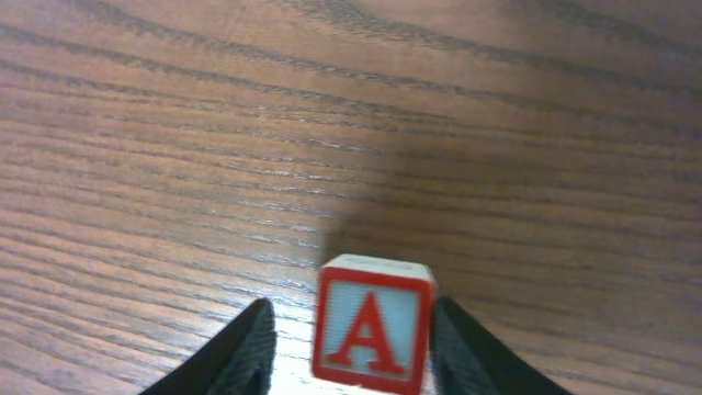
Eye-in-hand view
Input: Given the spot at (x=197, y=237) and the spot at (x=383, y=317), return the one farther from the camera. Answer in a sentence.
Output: Of the spot at (x=197, y=237) and the spot at (x=383, y=317), the more distant from the viewpoint is the spot at (x=197, y=237).
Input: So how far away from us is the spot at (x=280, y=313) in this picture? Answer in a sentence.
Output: The spot at (x=280, y=313) lies at roughly 123 millimeters from the camera.
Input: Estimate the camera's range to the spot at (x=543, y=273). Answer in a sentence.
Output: The spot at (x=543, y=273) is at a depth of 111 millimeters.
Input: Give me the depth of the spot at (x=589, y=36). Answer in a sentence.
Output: Looking through the camera, the spot at (x=589, y=36) is about 113 millimeters away.
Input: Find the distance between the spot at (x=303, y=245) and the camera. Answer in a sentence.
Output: In camera coordinates, the spot at (x=303, y=245) has a depth of 123 millimeters.
